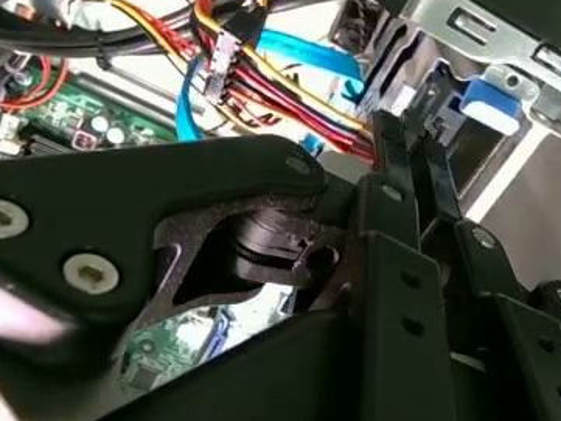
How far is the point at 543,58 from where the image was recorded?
149 millimetres

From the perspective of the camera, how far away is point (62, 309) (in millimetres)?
69

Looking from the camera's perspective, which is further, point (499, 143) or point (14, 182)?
point (499, 143)

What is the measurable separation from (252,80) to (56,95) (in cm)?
20.8

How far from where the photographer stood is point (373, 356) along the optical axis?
75 mm

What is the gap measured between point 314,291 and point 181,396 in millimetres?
50

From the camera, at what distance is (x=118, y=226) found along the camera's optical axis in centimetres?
8.1

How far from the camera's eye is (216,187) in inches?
3.84

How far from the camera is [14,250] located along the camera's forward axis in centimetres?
7.2

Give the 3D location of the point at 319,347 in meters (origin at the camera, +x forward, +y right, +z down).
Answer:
(0.085, 0.005, 0.019)

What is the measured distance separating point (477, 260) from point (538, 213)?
0.17m

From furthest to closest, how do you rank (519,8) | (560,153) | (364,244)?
(560,153), (519,8), (364,244)

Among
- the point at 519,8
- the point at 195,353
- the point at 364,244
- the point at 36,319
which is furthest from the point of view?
the point at 195,353

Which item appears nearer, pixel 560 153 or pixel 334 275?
pixel 334 275

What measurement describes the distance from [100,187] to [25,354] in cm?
2.4

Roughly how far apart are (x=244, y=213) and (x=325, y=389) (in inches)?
1.52

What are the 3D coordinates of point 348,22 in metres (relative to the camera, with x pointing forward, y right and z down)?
(0.279, 0.032, -0.086)

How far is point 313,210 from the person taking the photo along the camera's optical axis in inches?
4.46

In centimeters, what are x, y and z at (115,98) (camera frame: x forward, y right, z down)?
(33.9, -8.6, -6.0)

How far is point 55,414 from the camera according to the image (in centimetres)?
7.0

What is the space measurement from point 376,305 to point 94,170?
4.3cm

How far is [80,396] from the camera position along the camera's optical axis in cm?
7.3

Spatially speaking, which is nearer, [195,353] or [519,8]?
[519,8]
